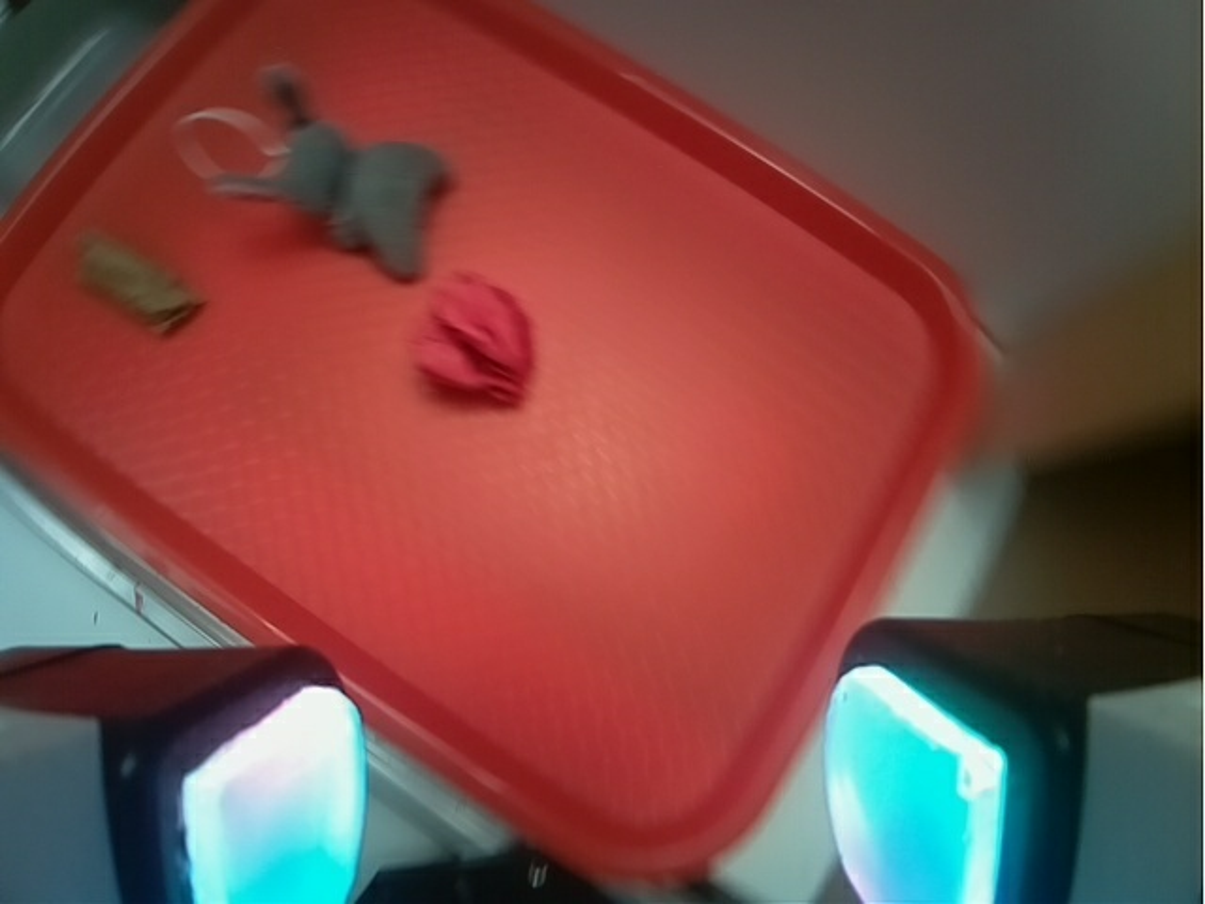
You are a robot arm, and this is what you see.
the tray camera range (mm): 289
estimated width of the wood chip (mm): 25
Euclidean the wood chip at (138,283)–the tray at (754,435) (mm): 298
